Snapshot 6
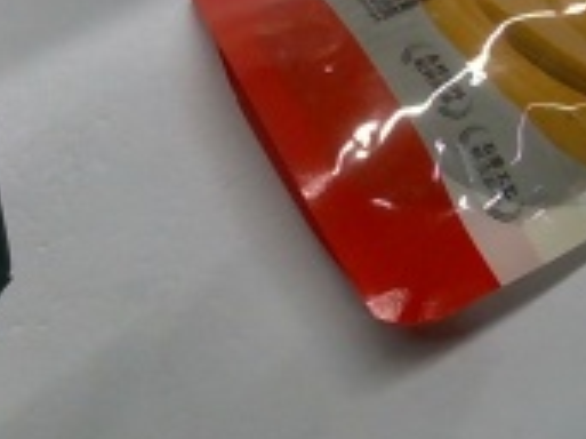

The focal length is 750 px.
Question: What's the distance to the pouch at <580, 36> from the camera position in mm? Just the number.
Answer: 132

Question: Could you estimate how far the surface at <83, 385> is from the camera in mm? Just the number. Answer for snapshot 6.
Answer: 125

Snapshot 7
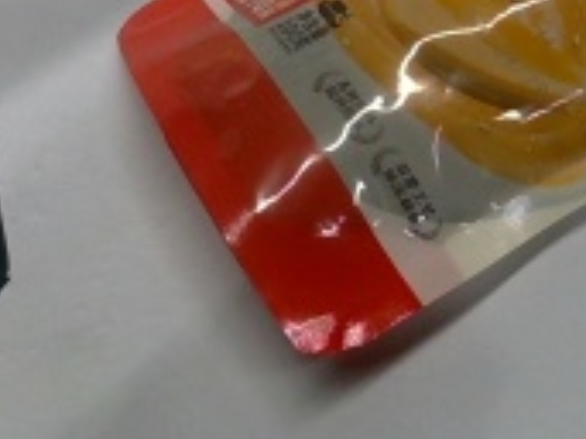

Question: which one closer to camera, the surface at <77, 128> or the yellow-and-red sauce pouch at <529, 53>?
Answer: yellow-and-red sauce pouch at <529, 53>

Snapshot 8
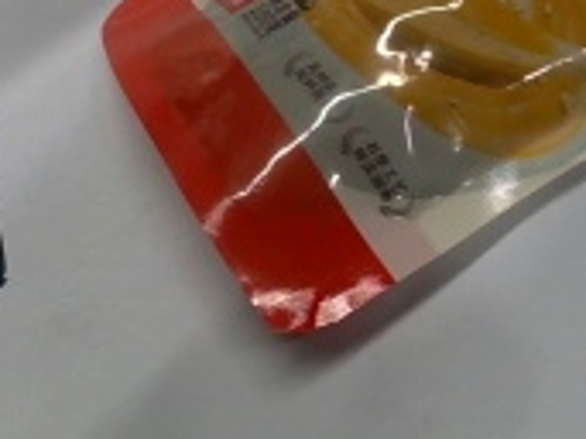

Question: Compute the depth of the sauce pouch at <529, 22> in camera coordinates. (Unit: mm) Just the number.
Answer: 132

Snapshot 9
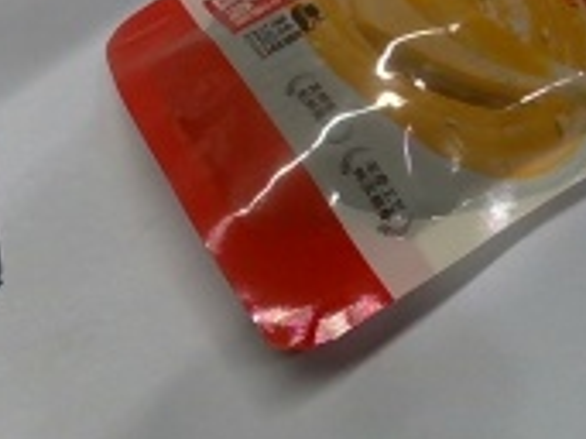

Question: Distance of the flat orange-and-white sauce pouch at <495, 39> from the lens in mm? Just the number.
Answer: 136

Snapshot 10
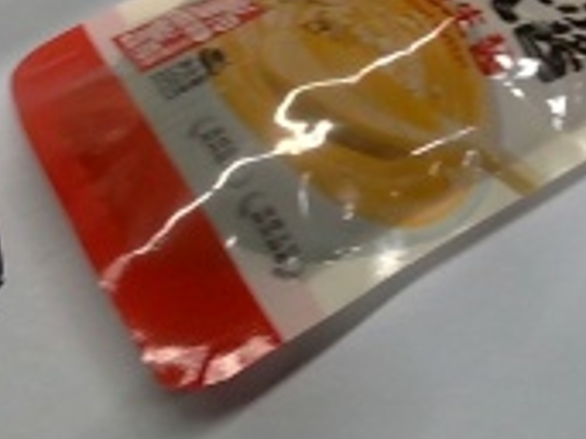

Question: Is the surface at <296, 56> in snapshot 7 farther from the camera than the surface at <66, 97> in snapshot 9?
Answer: no

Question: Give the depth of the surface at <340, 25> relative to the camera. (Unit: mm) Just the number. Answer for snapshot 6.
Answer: 136

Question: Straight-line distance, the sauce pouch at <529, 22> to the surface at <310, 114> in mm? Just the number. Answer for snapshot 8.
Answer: 44

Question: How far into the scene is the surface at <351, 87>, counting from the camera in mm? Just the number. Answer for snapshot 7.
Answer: 133

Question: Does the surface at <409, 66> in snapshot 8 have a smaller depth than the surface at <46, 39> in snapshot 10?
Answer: yes

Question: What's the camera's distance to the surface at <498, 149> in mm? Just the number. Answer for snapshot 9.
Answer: 132

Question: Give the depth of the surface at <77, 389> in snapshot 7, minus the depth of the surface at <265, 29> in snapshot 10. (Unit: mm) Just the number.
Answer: -21

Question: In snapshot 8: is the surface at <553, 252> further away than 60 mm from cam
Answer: yes

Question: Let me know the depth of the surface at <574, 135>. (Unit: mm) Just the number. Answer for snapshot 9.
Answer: 135

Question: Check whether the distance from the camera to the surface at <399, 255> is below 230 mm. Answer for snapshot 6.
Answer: yes

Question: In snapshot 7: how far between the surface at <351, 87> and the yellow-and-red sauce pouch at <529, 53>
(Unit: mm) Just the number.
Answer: 33

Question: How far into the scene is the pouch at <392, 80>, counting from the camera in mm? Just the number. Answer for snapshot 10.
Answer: 146

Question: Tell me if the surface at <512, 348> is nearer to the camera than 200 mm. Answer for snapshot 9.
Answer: yes

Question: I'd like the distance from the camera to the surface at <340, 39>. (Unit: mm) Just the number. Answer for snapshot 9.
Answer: 140

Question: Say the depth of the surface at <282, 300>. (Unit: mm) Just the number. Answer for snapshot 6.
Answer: 131

